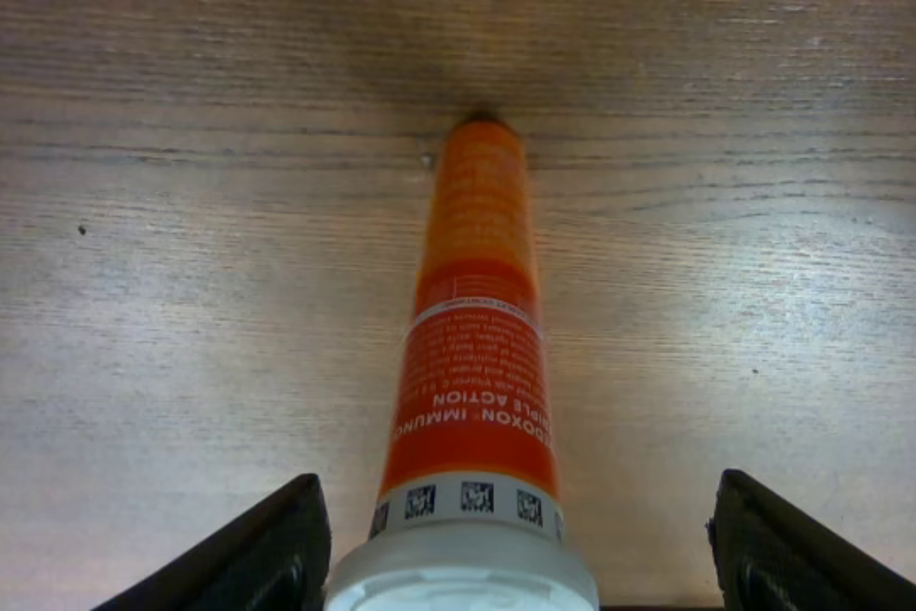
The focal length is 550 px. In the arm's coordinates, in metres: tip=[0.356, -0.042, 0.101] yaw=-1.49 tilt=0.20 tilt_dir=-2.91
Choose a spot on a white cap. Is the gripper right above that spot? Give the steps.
White cap: at (465, 566)
Going straight down, the gripper lands at: (514, 202)
Error right in the picture ~ -0.006 m
Error up in the picture ~ 0.025 m (as if seen from straight overhead; perspective puts the point's pixel below the landing spot)
Picture right, in the arm's axes = (cos(yaw), sin(yaw)) = (cos(-1.49), sin(-1.49)) = (0.081, -0.997)
Picture up, in the arm's axes = (-sin(yaw), cos(yaw)) = (0.997, 0.081)
Move = error right * picture right + error up * picture up = -0.006 * (0.081, -0.997) + 0.025 * (0.997, 0.081) = (0.024, 0.008) m
New position = tip + move = (0.356, -0.042) + (0.024, 0.008) = (0.380, -0.034) m
Length of the move = sqrt(0.024**2 + 0.008**2) = 0.025 m
Lined up (within 0.02 m)? 0.025 >= 0.02, so no
